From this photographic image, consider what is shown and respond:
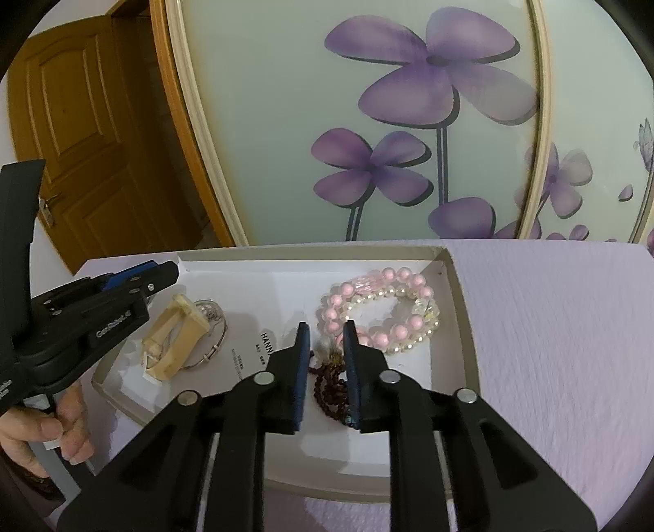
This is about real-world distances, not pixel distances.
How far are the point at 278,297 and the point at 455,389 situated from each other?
0.530 feet

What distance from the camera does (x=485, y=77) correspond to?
0.329 metres

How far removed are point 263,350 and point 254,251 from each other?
0.344ft

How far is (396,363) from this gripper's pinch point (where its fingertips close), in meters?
0.062

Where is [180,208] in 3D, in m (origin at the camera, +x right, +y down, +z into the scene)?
(-1.094, -0.429, 1.626)

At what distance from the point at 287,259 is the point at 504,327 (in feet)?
0.669

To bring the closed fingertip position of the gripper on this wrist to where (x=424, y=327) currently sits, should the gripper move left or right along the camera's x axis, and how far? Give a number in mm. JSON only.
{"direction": "right", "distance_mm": 66}

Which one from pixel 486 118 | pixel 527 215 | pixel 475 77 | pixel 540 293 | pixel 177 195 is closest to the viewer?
pixel 540 293

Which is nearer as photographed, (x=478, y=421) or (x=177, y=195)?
(x=478, y=421)

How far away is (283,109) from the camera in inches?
18.10

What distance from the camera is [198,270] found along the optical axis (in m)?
0.269

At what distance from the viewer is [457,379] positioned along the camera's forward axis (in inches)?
5.23

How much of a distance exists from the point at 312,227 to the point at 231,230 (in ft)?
0.765

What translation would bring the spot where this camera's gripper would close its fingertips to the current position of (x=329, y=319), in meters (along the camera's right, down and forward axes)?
(0.001, 0.004, 0.057)

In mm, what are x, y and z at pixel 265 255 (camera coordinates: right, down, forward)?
(-61, -10, 246)

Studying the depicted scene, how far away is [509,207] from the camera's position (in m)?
0.517

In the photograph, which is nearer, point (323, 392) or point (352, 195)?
point (323, 392)

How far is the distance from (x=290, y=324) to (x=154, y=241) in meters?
1.603

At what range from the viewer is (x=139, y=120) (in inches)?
42.61

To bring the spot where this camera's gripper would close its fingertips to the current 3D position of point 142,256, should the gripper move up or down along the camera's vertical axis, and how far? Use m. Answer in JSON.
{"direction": "up", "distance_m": 0.052}

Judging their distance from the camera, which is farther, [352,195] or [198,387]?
[352,195]

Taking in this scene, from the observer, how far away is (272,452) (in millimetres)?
122

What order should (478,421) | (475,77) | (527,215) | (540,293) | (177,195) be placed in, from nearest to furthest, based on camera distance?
(478,421) < (540,293) < (475,77) < (527,215) < (177,195)

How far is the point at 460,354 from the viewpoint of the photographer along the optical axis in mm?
142

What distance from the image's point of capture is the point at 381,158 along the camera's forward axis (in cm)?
50.9

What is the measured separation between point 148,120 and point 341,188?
1.588 metres

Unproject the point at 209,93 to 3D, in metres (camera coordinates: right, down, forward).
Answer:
(-0.269, -0.397, 0.435)
